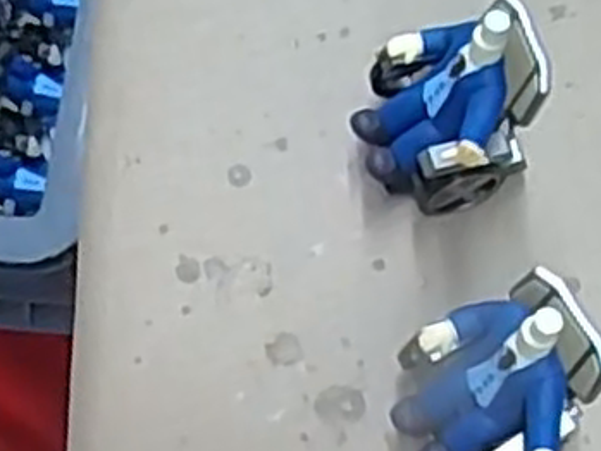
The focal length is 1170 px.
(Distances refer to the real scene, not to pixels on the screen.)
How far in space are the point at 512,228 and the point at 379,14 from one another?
85mm

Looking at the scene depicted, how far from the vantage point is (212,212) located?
1.178ft

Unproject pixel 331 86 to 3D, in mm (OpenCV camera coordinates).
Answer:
(10, -44, 374)

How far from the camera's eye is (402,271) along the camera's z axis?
353 mm

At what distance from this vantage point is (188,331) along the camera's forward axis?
1.130 ft

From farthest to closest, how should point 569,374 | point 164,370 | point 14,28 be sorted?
point 14,28
point 164,370
point 569,374

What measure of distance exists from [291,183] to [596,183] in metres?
0.095

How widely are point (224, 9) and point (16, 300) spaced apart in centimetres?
24.4

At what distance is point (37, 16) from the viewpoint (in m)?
0.623

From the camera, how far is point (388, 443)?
1.089ft

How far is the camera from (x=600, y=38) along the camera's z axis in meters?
0.386

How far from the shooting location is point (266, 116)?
1.220ft

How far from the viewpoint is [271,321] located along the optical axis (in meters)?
0.346

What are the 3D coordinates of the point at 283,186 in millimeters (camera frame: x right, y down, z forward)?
(-5, -12, 365)

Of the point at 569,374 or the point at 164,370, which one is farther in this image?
the point at 164,370

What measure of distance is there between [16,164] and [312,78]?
25.8cm

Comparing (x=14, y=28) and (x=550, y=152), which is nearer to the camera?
(x=550, y=152)

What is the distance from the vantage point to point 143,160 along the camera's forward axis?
36.7 centimetres

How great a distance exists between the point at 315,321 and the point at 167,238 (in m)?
0.052

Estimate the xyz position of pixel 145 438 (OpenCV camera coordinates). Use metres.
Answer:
(-0.044, 0.060, 0.331)

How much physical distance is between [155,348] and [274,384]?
36mm

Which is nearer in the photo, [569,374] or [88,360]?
[569,374]

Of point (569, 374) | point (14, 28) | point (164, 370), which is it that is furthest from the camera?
point (14, 28)
